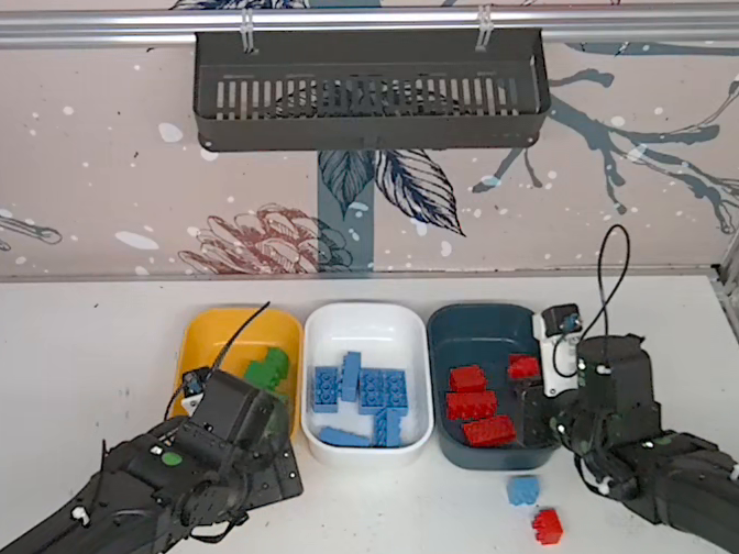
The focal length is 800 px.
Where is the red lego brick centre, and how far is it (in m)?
(491, 432), 1.028 m
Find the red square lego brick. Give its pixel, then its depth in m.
(463, 379), 1.076 m
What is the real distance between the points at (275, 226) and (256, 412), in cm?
58.6
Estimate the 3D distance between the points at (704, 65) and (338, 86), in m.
0.465
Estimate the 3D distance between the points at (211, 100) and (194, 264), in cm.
35.5
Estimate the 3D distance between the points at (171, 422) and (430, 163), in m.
0.639
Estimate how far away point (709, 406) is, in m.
1.072
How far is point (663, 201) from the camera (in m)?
1.179
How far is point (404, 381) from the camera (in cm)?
108.5
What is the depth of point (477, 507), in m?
0.988
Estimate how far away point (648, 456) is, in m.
0.671
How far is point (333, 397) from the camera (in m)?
1.061
